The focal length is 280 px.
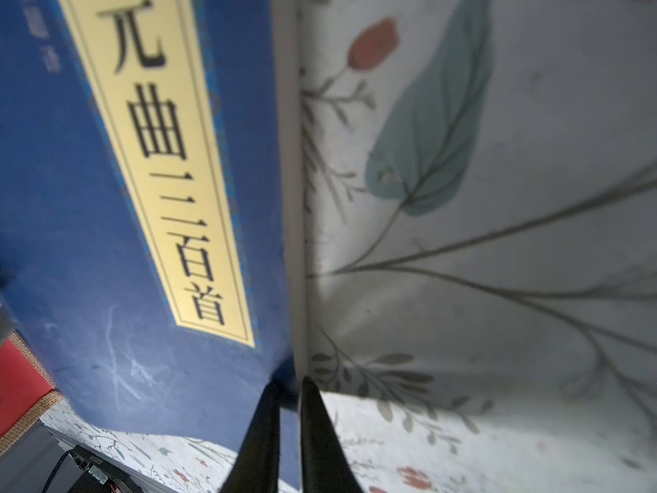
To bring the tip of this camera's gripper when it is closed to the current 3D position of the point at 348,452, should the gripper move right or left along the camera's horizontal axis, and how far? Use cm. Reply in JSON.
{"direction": "right", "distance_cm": 1.9}

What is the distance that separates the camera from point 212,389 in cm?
10.3

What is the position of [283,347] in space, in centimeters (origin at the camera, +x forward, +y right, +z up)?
(8.0, -1.4, -2.7)

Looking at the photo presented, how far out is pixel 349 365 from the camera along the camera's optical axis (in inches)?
3.58

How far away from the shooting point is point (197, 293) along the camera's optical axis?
7.6cm

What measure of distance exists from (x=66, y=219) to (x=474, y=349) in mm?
114

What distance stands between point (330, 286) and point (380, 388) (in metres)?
0.038

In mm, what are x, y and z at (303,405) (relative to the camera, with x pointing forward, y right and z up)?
(82, -8, -44)

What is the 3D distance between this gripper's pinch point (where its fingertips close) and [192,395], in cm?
4.8

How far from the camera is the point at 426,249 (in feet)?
0.209

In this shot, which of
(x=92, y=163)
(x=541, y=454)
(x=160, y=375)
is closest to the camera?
(x=92, y=163)

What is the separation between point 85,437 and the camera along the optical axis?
35.8cm

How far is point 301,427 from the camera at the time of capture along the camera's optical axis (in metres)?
0.078

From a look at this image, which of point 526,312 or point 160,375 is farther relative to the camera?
point 160,375

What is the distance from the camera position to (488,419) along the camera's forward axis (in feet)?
0.271

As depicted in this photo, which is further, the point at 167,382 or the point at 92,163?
the point at 167,382

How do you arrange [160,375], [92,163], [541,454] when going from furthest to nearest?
[160,375], [541,454], [92,163]

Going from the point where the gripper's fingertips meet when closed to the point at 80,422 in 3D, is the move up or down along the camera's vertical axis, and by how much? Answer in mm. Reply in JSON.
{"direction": "down", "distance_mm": 160}

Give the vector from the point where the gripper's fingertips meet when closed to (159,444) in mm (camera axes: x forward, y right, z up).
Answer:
(124, -132, -107)

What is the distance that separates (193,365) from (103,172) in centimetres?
6.8

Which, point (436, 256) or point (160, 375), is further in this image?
point (160, 375)

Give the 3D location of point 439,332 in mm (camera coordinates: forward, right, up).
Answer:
(74, 27, -20)

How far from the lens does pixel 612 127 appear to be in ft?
0.153

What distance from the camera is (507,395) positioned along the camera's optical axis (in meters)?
0.076

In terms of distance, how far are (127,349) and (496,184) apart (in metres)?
0.129

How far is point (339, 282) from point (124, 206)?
59mm

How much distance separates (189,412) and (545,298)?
134mm
